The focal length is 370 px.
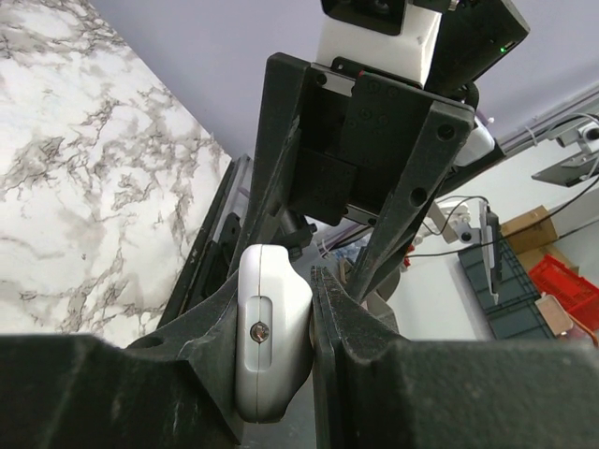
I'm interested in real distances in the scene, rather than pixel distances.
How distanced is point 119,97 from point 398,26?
505mm

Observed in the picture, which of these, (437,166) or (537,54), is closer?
(437,166)

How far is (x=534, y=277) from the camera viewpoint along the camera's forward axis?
2343 millimetres

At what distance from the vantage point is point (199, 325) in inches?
3.37

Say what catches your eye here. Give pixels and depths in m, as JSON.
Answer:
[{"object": "white remote control", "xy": [271, 318], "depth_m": 0.091}]

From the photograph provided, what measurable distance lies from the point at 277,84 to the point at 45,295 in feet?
0.966

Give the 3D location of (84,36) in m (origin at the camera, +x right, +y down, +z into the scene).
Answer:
(-0.330, -0.293, 0.549)

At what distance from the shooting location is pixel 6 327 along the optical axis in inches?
11.49

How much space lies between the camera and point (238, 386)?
4.7cm

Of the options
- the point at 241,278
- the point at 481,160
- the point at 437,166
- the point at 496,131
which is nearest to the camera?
the point at 241,278

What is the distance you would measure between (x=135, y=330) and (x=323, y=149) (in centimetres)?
30.2

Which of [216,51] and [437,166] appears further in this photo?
[216,51]

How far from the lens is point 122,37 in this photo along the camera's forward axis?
2.066 feet

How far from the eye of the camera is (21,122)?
391 millimetres

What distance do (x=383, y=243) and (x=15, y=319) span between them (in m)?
0.309

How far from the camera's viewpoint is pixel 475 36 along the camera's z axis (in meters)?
0.212

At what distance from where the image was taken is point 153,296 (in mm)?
428

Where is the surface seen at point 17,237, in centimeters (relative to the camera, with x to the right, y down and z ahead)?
(-26.1, 0.7, 33.1)
